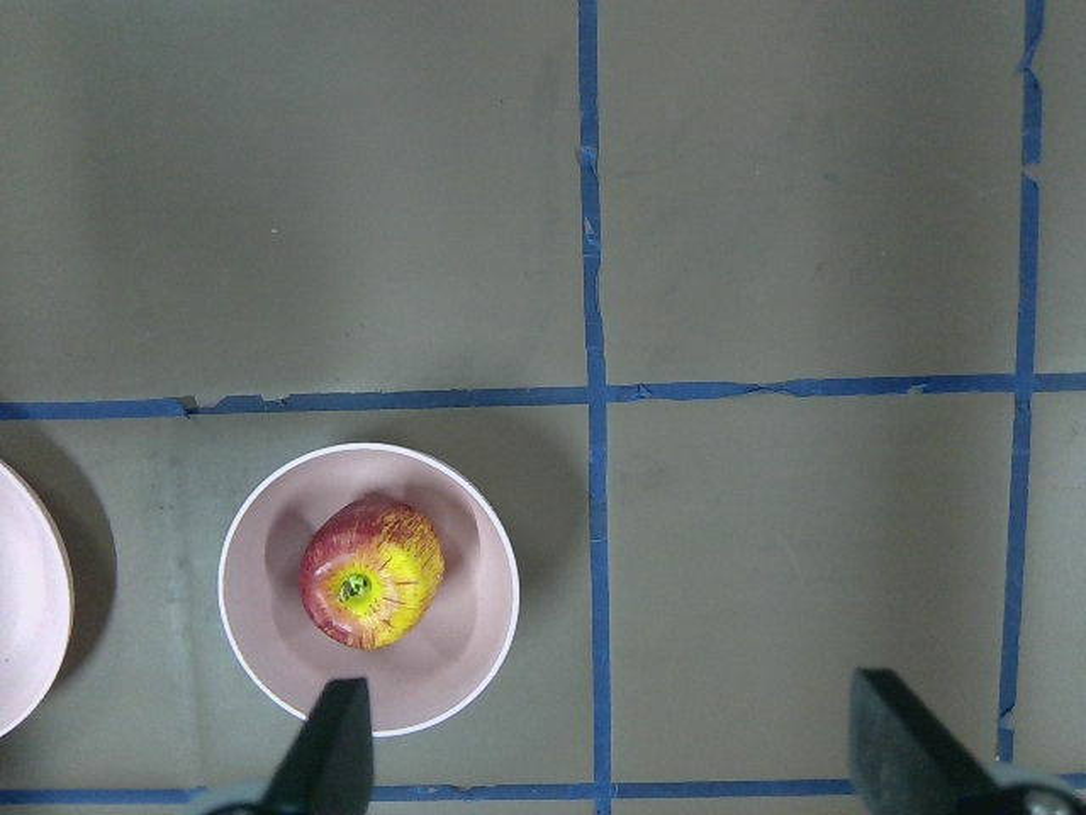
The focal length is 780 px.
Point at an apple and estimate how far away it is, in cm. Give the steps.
Position in the image: (370, 573)
Opposite edges: (318, 626), (426, 518)
Apparent span = sqrt((426 - 318)**2 + (626 - 518)**2) = 153 px
Actual span ~ 7.6 cm
Depth = focal length * actual span / apparent span = 780 * 7.6 / 153 = 38.7 cm
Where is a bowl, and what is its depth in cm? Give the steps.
Position in the image: (425, 678)
Opposite edges: (223, 552), (514, 621)
Apparent span = sqrt((514 - 223)**2 + (621 - 552)**2) = 299 px
Actual span ~ 14.7 cm
Depth = focal length * actual span / apparent span = 780 * 14.7 / 299 = 38.3 cm
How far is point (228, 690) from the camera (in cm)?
46.3
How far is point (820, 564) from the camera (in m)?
0.445
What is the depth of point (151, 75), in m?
0.421
